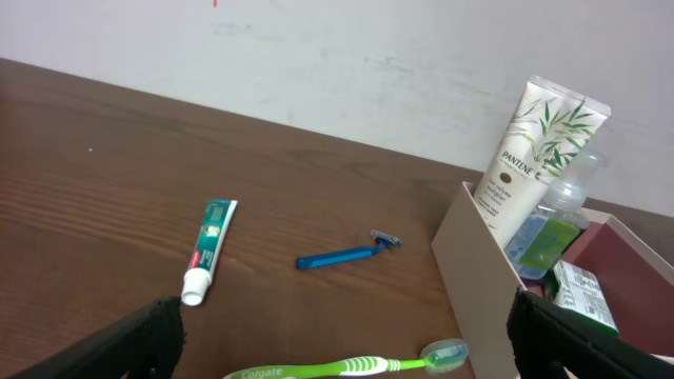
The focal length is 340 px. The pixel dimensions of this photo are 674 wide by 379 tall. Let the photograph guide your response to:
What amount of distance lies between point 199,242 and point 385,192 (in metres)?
0.276

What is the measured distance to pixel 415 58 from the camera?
0.543m

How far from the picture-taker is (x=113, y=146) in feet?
1.391

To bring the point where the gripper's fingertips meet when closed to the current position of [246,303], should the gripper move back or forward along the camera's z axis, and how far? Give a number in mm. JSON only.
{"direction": "forward", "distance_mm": 190}

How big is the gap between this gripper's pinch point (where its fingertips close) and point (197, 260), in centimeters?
22.2

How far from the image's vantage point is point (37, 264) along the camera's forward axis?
10.49 inches

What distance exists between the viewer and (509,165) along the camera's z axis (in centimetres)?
30.6

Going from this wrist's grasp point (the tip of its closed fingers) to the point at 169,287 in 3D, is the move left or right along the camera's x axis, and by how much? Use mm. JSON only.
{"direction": "left", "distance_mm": 139}

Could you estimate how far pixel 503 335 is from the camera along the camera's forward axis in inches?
9.90

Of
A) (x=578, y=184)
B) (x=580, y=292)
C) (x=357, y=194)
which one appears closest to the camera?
(x=578, y=184)

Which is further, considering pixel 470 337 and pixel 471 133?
pixel 471 133

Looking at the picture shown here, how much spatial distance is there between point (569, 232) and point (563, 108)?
13.3 cm

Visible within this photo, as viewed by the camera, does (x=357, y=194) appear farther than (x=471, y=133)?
No

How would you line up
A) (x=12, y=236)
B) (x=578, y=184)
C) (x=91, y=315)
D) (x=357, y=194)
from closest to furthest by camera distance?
(x=91, y=315) < (x=12, y=236) < (x=578, y=184) < (x=357, y=194)

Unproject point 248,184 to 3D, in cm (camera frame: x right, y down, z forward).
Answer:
(-11.4, -0.7, 42.8)

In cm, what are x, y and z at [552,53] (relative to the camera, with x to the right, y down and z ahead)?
(33.5, -21.7, 53.4)

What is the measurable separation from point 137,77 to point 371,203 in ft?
1.467

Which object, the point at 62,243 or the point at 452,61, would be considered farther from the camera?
the point at 452,61

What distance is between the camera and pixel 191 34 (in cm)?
52.9

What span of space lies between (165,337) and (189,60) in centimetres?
56.5

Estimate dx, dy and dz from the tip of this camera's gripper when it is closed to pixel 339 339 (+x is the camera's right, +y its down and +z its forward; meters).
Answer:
(0.001, 0.088, 0.183)

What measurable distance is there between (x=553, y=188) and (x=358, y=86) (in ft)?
1.128

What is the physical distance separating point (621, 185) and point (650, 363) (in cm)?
78.4

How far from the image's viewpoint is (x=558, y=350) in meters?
0.074

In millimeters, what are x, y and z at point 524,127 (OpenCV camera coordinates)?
(162, -55, 296)

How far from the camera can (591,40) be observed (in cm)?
52.2

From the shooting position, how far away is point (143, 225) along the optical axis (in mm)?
329
